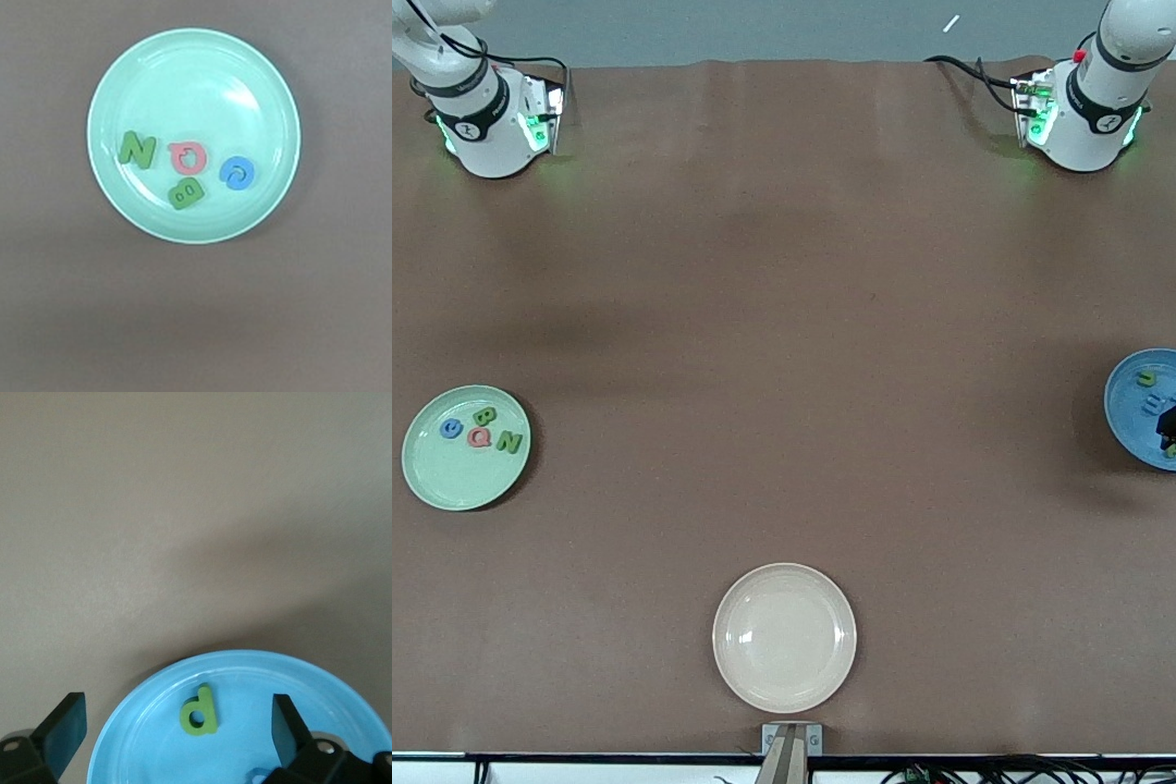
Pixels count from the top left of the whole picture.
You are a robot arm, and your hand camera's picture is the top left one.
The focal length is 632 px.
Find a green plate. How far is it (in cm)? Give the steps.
Position in the image: (199, 81)
Opposite edges: (117, 59), (270, 213)
Apparent size = √((270 − 117)² + (213 − 59)²) = 217 px
Actual size ≈ 19.9 cm
Distance = focal length × actual size / apparent size = 632 × 19.9 / 217 = 58.0 cm
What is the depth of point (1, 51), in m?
0.60
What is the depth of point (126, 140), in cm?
60.1
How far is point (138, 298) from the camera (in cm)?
63.7
